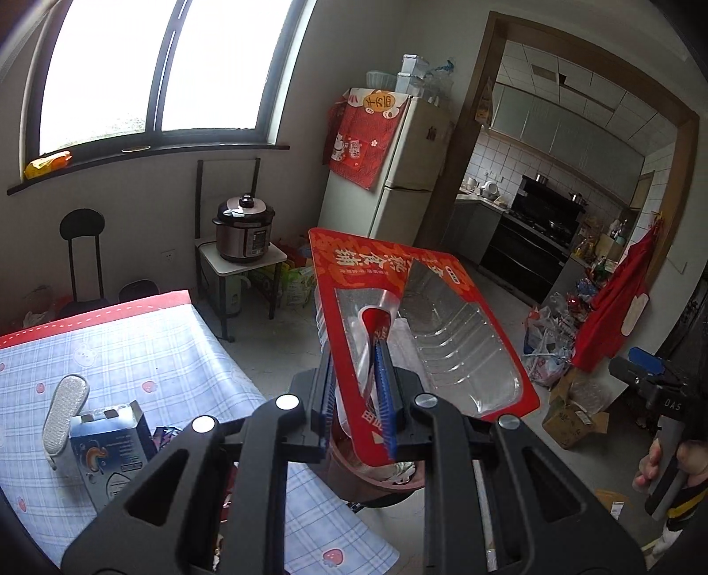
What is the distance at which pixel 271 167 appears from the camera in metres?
1.436

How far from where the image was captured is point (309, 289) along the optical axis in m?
1.730

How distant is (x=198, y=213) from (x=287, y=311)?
803 mm

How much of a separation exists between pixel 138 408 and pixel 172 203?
1207 millimetres

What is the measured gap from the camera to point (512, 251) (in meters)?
2.695

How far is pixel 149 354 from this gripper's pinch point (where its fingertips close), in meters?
0.461

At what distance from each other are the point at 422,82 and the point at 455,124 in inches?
16.61

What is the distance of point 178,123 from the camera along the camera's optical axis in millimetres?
998

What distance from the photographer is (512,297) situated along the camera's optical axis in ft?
8.979

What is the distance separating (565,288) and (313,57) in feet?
9.990

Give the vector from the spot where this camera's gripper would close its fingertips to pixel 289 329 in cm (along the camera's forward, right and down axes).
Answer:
(141.8, -38.0, 23.2)

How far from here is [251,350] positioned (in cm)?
133.9

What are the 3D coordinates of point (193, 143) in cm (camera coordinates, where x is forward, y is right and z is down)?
(108.8, -83.1, -72.6)

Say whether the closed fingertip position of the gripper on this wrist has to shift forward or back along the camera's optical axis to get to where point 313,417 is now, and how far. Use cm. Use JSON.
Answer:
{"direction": "back", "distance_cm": 5.7}

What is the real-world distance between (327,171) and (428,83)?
893 mm

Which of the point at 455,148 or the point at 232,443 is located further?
the point at 455,148

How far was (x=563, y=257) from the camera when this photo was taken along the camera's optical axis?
7.513 ft

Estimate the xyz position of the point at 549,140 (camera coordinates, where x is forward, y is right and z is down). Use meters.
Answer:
(2.192, 2.225, -1.639)

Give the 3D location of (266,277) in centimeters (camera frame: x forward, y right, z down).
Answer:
(159.8, -53.5, -4.2)

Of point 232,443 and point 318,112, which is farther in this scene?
point 318,112

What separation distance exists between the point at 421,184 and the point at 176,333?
58.03 inches

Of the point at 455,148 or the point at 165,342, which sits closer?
the point at 165,342

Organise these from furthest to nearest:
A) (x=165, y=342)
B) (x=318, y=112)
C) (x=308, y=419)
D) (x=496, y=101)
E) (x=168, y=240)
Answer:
(x=496, y=101) > (x=318, y=112) > (x=168, y=240) > (x=165, y=342) > (x=308, y=419)

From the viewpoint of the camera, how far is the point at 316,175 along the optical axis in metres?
1.694

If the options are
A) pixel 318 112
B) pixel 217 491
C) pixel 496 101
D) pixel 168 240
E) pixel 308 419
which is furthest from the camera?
pixel 496 101

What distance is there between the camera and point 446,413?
0.070 m

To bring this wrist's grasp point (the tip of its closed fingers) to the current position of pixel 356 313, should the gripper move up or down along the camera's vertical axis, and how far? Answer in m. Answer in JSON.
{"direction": "up", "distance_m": 0.020}
